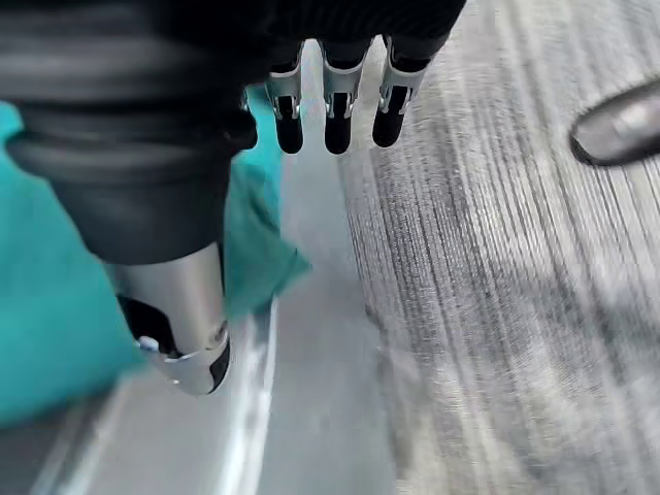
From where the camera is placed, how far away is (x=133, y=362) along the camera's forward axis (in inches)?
4.98

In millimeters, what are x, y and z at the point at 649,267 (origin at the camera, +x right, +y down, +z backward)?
(276, 4, -266)

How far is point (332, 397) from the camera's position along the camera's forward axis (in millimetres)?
228

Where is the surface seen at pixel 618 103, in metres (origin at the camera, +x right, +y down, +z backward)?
(0.271, -0.142, -0.287)

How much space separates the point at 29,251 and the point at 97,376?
0.05 meters

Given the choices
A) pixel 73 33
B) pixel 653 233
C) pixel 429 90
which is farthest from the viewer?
pixel 429 90

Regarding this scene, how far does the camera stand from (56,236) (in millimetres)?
117

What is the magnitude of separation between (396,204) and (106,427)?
1.054 ft

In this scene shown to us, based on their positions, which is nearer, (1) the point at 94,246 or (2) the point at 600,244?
(1) the point at 94,246

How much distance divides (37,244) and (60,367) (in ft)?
0.14

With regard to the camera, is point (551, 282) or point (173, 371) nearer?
point (173, 371)

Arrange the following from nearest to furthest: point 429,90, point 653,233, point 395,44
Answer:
point 395,44 → point 653,233 → point 429,90

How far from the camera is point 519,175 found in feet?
1.04

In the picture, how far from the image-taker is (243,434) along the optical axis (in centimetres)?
15.8

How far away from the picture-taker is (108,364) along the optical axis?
12.1 cm

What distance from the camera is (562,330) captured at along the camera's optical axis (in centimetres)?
28.5

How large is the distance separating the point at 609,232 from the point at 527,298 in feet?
0.28

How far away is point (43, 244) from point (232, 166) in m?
0.08

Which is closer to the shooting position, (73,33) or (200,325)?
(73,33)

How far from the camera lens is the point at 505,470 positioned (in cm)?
29.0

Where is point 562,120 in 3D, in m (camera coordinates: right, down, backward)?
(0.234, -0.135, -0.306)

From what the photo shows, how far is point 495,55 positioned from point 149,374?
0.42 meters

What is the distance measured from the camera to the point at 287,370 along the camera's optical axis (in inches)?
7.38
